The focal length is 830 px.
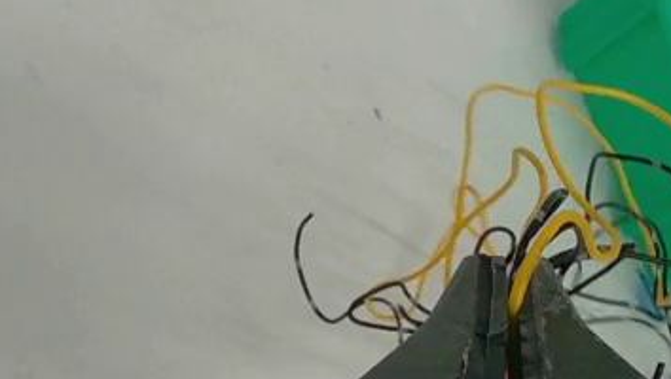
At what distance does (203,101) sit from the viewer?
0.34 m

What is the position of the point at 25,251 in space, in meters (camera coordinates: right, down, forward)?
(-0.098, 0.020, 0.298)

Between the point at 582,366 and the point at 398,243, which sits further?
the point at 398,243

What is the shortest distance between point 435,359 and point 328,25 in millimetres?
289

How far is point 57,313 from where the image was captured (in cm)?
29.5

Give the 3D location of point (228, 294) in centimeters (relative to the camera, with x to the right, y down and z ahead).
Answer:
(-3.7, 3.8, 31.5)

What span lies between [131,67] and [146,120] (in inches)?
0.86

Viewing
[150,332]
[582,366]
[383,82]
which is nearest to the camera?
[582,366]

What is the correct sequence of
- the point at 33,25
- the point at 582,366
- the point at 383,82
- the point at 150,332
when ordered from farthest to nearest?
the point at 383,82
the point at 33,25
the point at 150,332
the point at 582,366

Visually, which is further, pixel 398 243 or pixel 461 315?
pixel 398 243

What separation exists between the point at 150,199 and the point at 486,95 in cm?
16.0

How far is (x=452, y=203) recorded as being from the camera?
360 mm

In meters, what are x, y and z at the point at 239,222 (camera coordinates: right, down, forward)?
(-0.034, 0.012, 0.326)

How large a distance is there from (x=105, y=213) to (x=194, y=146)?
4.1cm

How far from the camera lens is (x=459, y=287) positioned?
122 millimetres

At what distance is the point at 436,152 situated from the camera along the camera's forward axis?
1.203 ft

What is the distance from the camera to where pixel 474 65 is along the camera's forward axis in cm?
39.1

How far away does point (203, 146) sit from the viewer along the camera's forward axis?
331 millimetres

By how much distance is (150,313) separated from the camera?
11.96 inches

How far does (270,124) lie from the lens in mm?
343

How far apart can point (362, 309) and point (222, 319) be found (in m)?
0.05

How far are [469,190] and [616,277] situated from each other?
86mm

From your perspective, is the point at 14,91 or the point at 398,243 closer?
the point at 14,91
